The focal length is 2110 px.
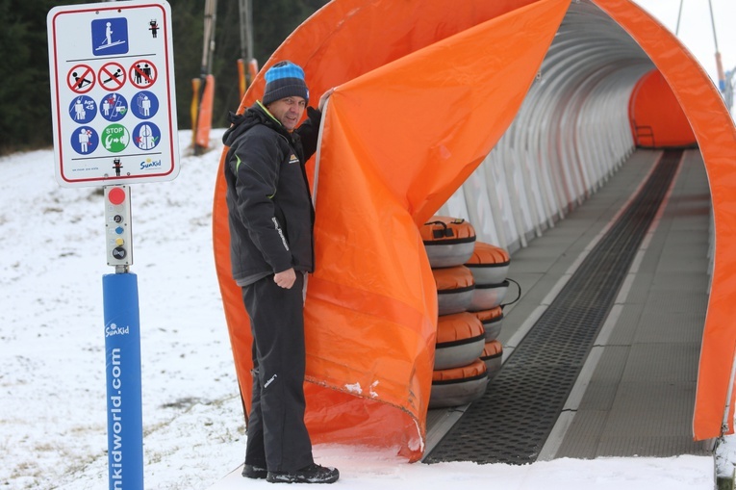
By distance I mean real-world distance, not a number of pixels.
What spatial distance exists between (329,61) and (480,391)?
7.77 feet

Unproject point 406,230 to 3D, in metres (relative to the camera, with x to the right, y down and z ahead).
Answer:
(0.20, -0.08, 11.23)

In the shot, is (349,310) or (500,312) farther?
(500,312)

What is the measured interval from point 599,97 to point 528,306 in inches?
1074

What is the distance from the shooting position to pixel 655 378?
14.3m

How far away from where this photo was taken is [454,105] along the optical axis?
37.9ft

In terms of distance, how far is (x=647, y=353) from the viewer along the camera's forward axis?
15805mm

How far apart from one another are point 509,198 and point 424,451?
54.0 feet

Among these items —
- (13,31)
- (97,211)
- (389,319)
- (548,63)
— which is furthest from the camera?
(13,31)

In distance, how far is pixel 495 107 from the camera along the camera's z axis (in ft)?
38.5

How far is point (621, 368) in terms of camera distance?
1505 centimetres

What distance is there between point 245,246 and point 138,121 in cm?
161

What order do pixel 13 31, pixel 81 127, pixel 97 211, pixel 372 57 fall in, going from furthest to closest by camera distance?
pixel 13 31
pixel 97 211
pixel 372 57
pixel 81 127

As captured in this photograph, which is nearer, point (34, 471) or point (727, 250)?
point (727, 250)

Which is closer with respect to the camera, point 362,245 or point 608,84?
point 362,245

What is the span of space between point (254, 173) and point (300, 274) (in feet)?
2.61

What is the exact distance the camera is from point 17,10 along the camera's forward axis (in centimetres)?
6594

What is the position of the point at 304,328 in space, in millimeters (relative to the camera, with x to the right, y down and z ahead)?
(-327, 431, 10859)

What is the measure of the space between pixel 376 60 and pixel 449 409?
229 centimetres

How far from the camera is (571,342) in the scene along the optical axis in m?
17.0

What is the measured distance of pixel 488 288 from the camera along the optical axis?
47.2 ft

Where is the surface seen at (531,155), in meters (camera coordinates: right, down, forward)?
(2.45, -1.34, 31.62)

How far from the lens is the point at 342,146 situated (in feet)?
36.5
